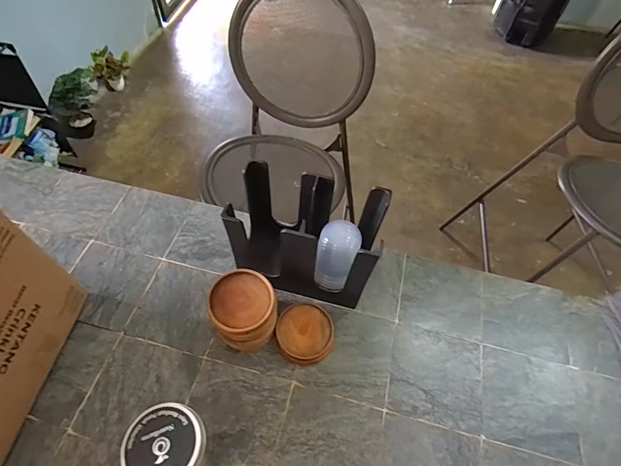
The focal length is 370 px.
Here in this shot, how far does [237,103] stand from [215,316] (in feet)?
6.47

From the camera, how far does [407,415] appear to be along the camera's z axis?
576 millimetres

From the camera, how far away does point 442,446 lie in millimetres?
555

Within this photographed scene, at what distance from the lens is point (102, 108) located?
2.21 metres

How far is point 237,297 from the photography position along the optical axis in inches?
21.88

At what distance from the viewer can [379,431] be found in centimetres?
56.1

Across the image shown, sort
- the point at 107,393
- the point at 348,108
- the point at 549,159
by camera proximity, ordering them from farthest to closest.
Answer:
the point at 549,159
the point at 348,108
the point at 107,393

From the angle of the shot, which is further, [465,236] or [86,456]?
[465,236]

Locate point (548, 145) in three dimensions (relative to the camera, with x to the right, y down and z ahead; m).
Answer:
(0.799, -0.294, 1.249)

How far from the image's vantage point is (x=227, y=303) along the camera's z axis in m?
0.55

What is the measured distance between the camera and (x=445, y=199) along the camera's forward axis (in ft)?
6.40

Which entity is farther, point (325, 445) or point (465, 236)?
point (465, 236)

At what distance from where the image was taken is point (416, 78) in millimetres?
2546

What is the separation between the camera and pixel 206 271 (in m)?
0.69

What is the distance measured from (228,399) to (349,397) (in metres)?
0.19

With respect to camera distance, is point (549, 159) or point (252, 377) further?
point (549, 159)

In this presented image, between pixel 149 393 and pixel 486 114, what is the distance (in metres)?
2.36

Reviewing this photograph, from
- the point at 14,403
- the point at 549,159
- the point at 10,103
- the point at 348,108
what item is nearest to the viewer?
the point at 14,403

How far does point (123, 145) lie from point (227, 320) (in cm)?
183.2

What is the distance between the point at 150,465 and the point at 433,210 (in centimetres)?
174.8

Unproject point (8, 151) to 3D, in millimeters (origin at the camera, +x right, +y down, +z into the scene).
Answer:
(-1259, -338, 1556)

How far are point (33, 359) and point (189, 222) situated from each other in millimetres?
335

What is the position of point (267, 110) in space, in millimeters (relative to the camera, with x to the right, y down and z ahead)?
(-132, -376, 1144)
